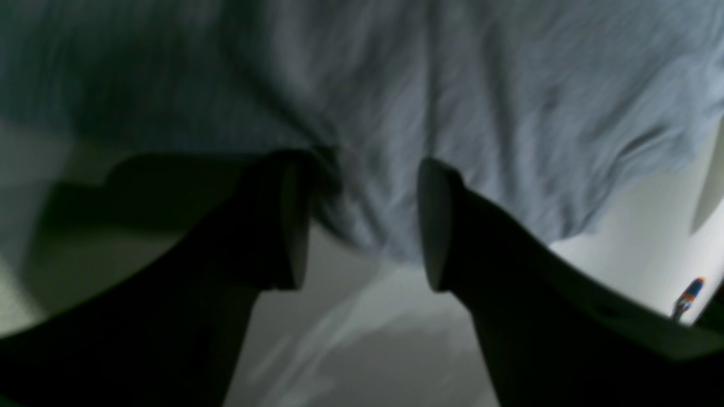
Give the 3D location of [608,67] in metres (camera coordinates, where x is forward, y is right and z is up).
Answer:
(0.156, 0.125, 0.069)

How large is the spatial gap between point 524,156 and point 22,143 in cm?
18.7

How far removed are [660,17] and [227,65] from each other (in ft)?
0.694

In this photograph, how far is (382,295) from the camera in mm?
161

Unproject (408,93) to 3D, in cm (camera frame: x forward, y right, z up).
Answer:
(11.5, 1.7, 4.1)

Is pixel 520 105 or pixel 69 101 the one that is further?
pixel 520 105

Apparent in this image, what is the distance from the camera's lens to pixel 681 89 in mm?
195

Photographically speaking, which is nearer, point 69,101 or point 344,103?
point 69,101

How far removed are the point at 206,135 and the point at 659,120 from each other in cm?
26.3

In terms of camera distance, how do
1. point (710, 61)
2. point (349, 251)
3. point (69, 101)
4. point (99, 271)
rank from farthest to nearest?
point (710, 61), point (349, 251), point (99, 271), point (69, 101)

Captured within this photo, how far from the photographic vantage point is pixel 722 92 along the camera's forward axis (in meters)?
0.224

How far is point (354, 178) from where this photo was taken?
0.121 metres

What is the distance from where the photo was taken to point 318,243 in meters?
0.128

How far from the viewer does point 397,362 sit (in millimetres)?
195

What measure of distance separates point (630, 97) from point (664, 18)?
0.131ft

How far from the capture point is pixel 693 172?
0.890ft

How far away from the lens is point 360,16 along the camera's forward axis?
9.6 centimetres

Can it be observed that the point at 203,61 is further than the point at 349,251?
No

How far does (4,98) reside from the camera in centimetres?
7.1

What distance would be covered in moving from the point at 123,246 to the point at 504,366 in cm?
11.5

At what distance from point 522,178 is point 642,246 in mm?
236

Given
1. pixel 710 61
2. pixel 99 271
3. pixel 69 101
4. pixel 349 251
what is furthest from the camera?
pixel 710 61

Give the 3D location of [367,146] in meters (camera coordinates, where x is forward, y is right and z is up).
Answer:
(0.117, 0.002, 0.022)
